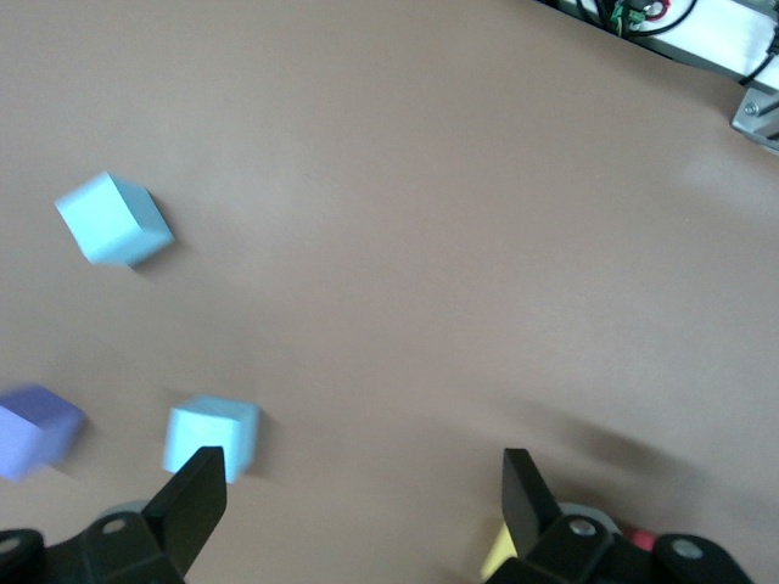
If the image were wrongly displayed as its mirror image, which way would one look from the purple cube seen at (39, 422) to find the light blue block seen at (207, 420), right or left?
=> left
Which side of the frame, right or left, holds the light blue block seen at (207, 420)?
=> left
